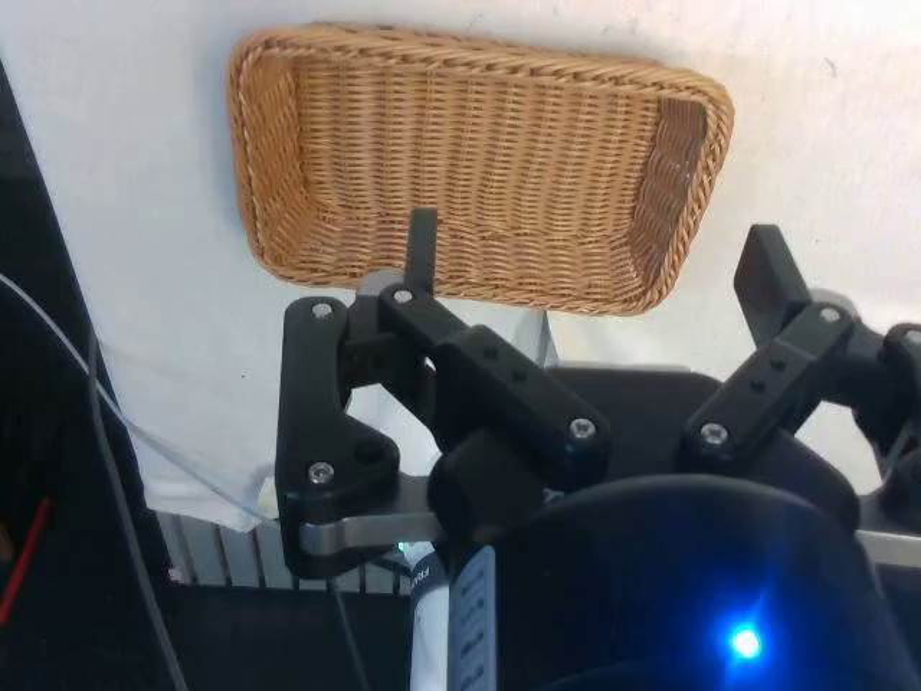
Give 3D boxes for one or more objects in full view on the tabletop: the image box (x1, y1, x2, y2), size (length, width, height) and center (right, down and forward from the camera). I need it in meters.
1. brown wicker basket: [229, 24, 732, 314], [0.291, 0.188, 0.072], [0.009, -0.117, 0.576] m

